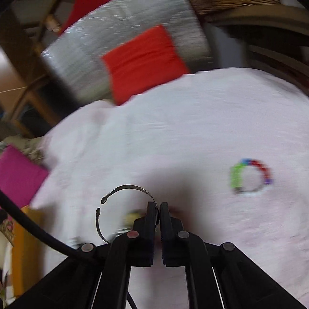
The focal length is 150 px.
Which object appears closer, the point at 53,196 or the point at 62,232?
the point at 62,232

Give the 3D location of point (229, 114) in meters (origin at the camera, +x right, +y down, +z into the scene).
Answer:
(0.156, -0.086, 0.270)

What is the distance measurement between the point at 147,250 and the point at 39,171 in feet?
2.353

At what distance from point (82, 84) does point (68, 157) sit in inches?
25.11

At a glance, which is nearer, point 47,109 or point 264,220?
point 264,220

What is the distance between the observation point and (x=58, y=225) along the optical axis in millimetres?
282

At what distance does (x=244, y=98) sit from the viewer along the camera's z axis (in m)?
0.285

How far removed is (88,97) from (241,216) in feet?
3.653

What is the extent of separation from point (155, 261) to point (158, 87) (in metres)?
0.564

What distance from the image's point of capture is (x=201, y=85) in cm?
40.8

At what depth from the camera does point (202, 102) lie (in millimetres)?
340

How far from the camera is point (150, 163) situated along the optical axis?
0.268m

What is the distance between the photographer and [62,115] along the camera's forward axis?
2.910 feet

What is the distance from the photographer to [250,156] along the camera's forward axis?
19.4cm

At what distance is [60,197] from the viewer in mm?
347

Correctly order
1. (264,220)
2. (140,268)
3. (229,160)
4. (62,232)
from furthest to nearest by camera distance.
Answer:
1. (62,232)
2. (229,160)
3. (140,268)
4. (264,220)

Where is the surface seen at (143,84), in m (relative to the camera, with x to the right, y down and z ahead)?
(-0.050, -0.333, 0.638)
